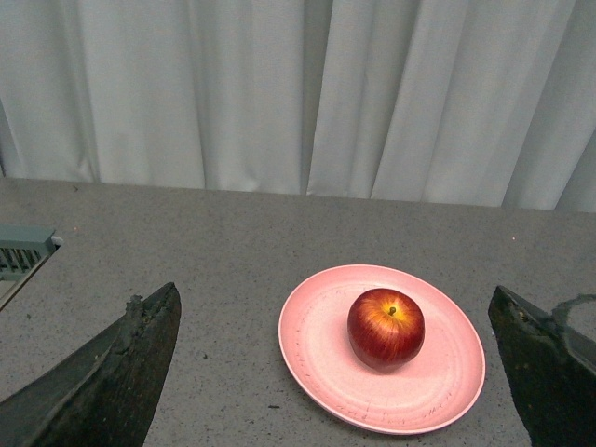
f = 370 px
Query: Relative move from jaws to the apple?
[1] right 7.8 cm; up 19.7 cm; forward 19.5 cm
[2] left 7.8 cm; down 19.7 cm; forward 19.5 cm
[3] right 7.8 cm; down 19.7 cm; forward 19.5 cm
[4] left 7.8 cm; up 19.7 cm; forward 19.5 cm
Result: [3] right 7.8 cm; down 19.7 cm; forward 19.5 cm
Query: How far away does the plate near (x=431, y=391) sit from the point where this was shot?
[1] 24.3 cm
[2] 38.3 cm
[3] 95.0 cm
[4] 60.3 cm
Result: [2] 38.3 cm
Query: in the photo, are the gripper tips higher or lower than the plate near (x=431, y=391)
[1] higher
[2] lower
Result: [1] higher
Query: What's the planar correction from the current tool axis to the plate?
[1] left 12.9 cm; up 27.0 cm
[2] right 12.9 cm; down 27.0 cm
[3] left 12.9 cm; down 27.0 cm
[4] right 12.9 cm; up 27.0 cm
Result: [2] right 12.9 cm; down 27.0 cm
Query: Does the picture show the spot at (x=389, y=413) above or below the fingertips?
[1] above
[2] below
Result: [2] below
